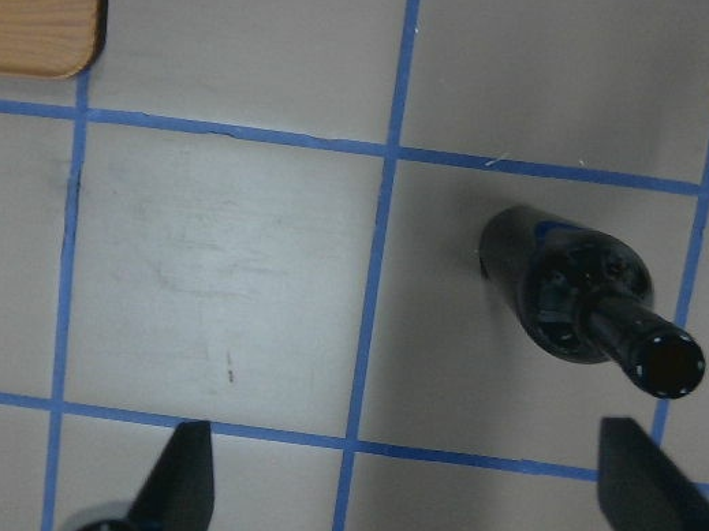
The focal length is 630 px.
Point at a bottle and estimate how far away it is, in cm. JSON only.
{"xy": [577, 287], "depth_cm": 31.9}
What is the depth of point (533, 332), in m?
0.336
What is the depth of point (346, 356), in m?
0.501
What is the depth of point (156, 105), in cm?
48.3
